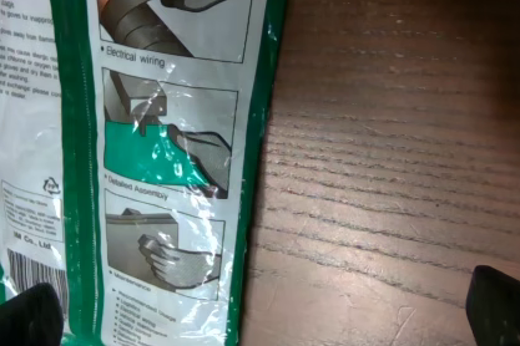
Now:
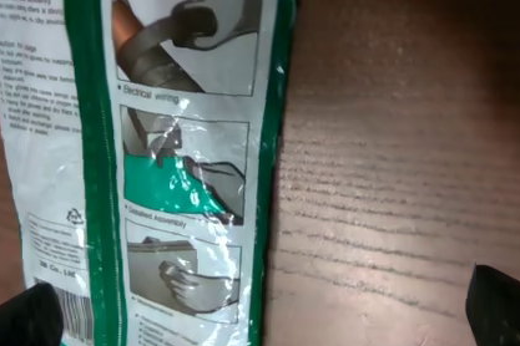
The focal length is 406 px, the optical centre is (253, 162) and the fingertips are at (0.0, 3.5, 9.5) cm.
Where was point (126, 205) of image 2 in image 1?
[106, 175]
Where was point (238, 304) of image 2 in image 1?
[219, 280]
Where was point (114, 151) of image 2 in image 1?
[94, 117]
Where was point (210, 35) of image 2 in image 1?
out of view
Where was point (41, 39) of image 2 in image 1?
out of view
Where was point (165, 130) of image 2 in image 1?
[149, 95]
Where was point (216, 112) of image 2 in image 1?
[204, 79]
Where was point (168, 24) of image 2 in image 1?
out of view
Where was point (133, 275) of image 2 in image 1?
[111, 248]
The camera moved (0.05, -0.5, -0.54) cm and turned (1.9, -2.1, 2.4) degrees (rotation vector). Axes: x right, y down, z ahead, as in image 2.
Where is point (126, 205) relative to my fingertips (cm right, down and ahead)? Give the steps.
Same point in image 1: (106, 175)
Lens distortion: small
Without the rotation = (106, 175) rotated by (-1.9, 2.1, -2.4) degrees = (123, 194)
Parallax in y = 194 - 205 = -11 px
Pixels from centre = 194 - 162 = 32 px
Depth = (focal length * move down - pixels from centre * move ahead) / parallax = (406 * (-0.5) - 32 * (-0.54)) / (-11) = (-203 - (-17.28)) / (-11) = -185.72 / (-11) = 16.9 cm
Right of the camera = (x - centre x) * depth / focal length = (126 - 253) * 16.9 / 406 = -5.3 cm
Down from the camera = (y - centre y) * depth / focal length = (205 - 162) * 16.9 / 406 = 1.8 cm
Offset = (right, down, depth) - fingertips = (-5.3, 1.8, 16.9) - (0.0, 3.5, 9.5) = (-5.3, -1.7, 7.4) cm
Between the fingers? no
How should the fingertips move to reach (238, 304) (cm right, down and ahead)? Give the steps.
Same point in image 1: (219, 280)
Lens distortion: small
Without the rotation = (219, 280) rotated by (-1.9, 2.1, -2.4) degrees = (239, 295)
Parallax in y = 295 - 304 = -9 px, too small to triangulate
Depth by eye: about 16.8 cm
Right of the camera = (x - centre x) * depth / focal length = (238 - 253) * 16.8 / 406 = -0.6 cm
Down from the camera = (y - centre y) * depth / focal length = (304 - 162) * 16.8 / 406 = 5.9 cm
Offset = (right, down, depth) - fingertips = (-0.6, 5.9, 16.8) - (0.0, 3.5, 9.5) = (-0.6, 2.4, 7.3) cm
Between the fingers? no
